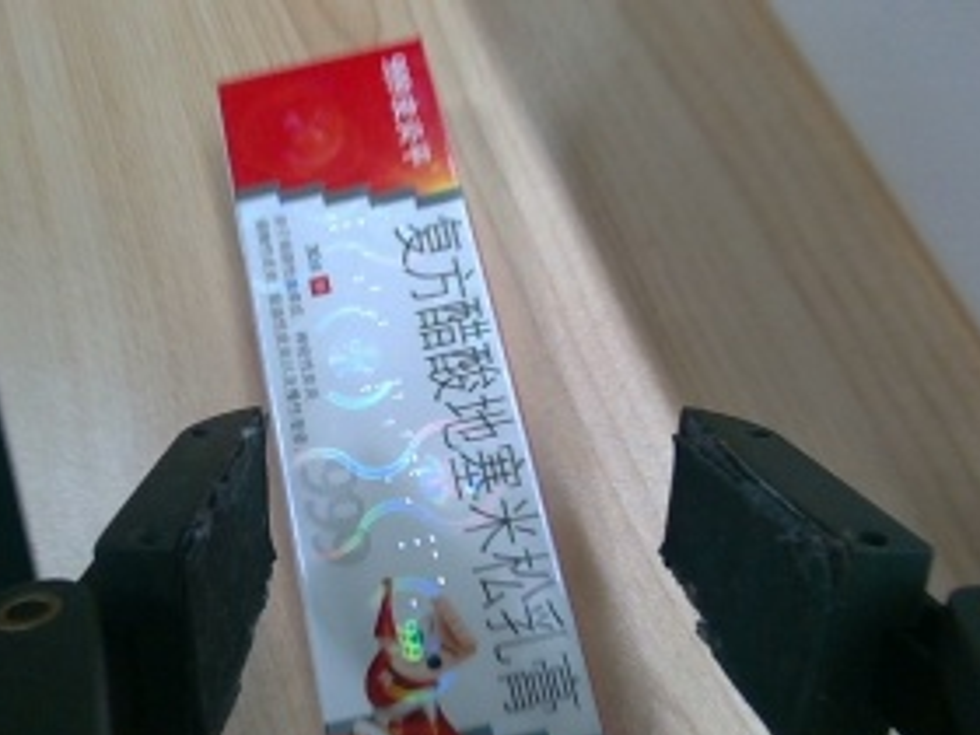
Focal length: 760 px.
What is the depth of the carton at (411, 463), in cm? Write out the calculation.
Actual size ≈ 3.9 cm
Edge pixels: (284, 492), (527, 437)
Apparent size = sqrt((527 - 284)^2 + (492 - 437)^2) = 249 px
Depth = focal length * actual size / apparent size = 760 * 3.9 / 249 = 11.9 cm
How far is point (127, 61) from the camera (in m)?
0.172
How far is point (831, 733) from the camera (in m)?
0.072
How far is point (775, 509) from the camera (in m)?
0.077
